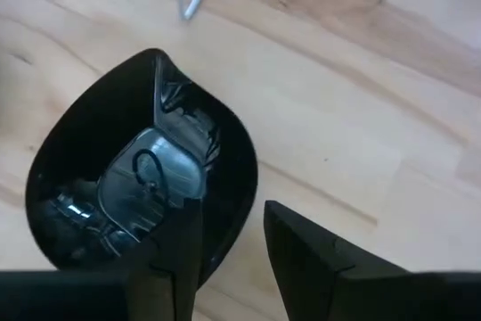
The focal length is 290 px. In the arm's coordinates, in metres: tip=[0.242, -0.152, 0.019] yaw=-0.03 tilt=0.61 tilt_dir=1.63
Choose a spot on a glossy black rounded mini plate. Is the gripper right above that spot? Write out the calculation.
Glossy black rounded mini plate: at (130, 201)
Where the gripper would land: (232, 214)
Offset right in the image ≈ -0.043 m
Offset up in the image ≈ 0.006 m
Image right, in the arm's axes = (cos(yaw), sin(yaw)) = (cos(-0.03), sin(-0.03)) = (1.000, -0.030)
Image up, in the arm's axes = (-sin(yaw), cos(yaw)) = (0.030, 1.000)
Move = offset right × image right + offset up × image up = -0.043 × (1.000, -0.030) + 0.006 × (0.030, 1.000) = (-0.043, 0.007) m
Goal = tip + move = (0.242, -0.152) + (-0.043, 0.007) = (0.199, -0.145) m
Length of the move = √((-0.043)² + 0.007²) = 0.044 m
Lined up (within 0.02 m)? 0.044 ≥ 0.02, so no
